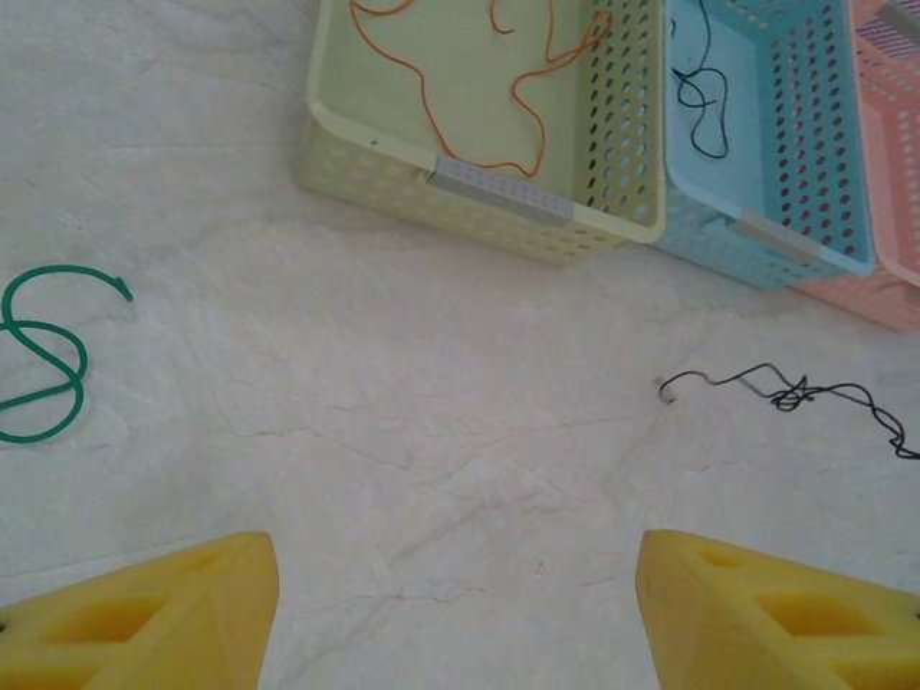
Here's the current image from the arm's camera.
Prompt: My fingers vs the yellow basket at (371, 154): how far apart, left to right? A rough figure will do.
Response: Left by 4 cm

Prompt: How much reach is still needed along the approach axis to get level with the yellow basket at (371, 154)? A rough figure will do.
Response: 22 cm

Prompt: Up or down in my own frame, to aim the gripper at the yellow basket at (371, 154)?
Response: Up

